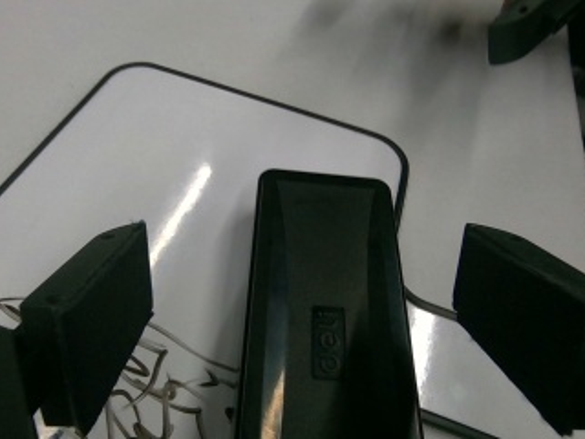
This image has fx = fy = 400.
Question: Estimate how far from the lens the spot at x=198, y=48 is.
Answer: About 23.1 cm from the camera.

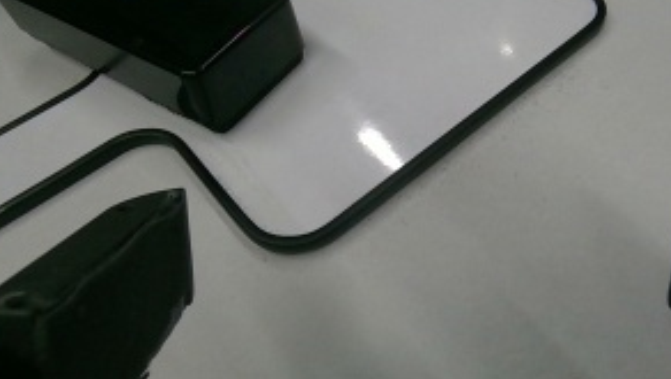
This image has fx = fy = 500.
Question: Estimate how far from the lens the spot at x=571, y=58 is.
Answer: About 17.3 cm from the camera.

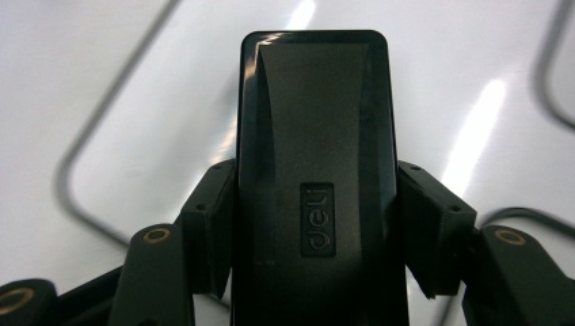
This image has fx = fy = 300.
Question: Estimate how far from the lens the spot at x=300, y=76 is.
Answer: About 8.6 cm from the camera.

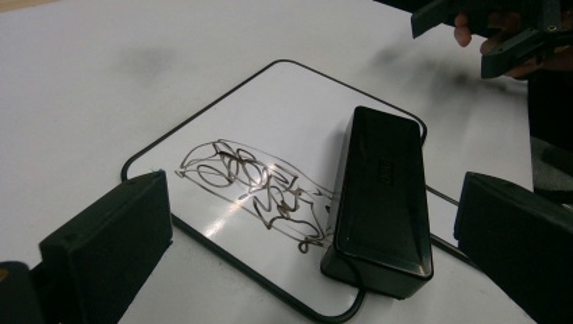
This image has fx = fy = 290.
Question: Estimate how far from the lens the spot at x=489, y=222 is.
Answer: About 7.5 cm from the camera.

